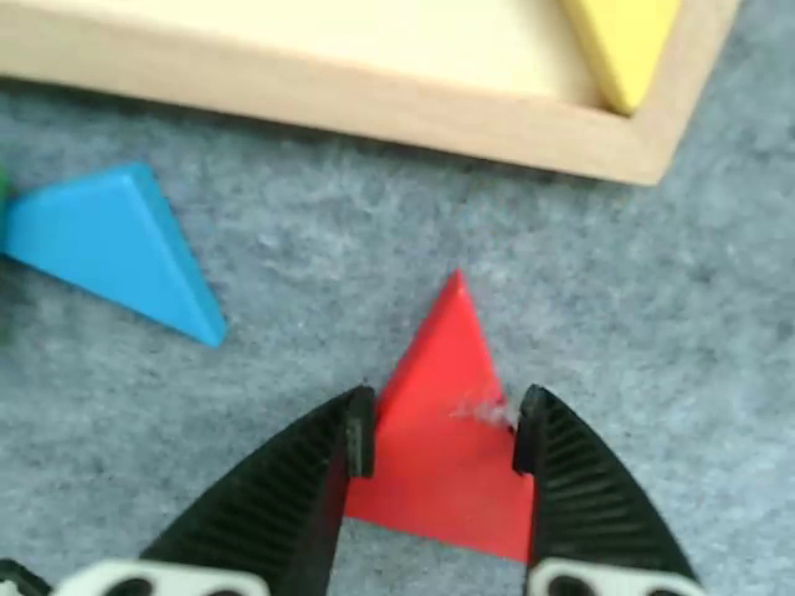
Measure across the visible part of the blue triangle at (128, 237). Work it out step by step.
Physical size ~ 2.3 cm
Edge pixels: (102, 296), (155, 176)
Apparent size = sqrt((155 - 102)**2 + (296 - 176)**2) = 131 px
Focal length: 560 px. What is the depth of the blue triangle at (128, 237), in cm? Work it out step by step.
Depth = focal length * physical size / apparent size = 560 * 2.3 / 131 = 9.8 cm
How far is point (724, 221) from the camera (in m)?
0.108
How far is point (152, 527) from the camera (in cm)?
14.1
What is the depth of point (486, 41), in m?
0.086
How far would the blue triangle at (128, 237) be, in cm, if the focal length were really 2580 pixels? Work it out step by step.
Depth = focal length * physical size / apparent size = 2580 * 2.3 / 131 = 45.3 cm
